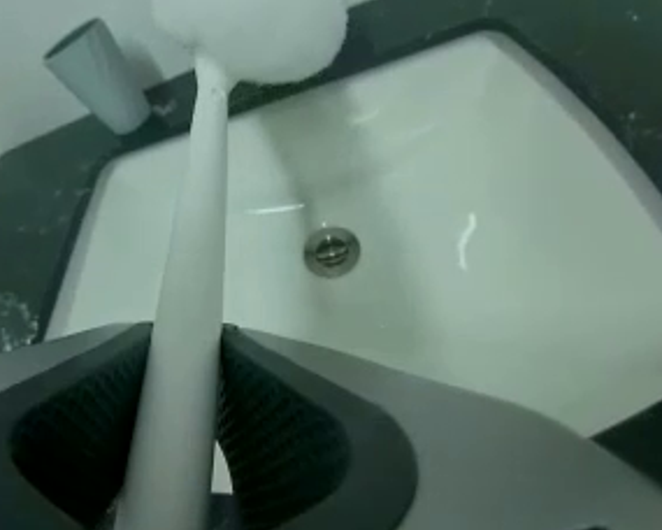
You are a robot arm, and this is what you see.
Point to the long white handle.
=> (189, 294)
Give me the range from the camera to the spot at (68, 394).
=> 0.06 metres.
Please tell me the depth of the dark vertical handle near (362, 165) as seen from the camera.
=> Not found.
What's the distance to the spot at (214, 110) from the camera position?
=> 0.13 metres.
